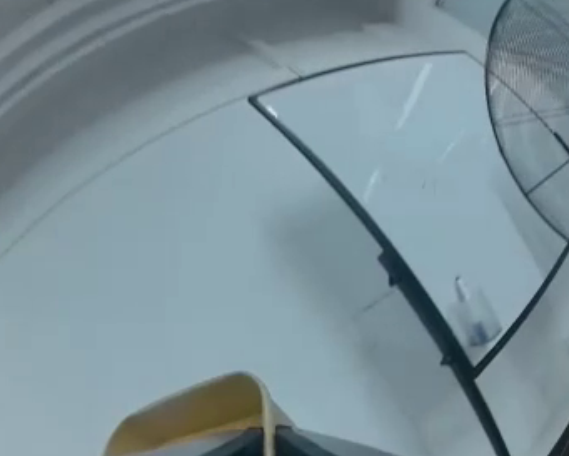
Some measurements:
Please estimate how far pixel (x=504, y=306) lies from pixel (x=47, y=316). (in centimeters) Approx. 146.0cm.
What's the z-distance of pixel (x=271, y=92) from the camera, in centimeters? Approx. 76.5cm.
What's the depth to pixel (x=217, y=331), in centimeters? Approx. 70.3cm.
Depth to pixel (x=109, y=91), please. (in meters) Approx. 1.369m.
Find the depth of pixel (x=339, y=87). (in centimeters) Approx. 80.1cm.
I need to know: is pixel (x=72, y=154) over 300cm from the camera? No.
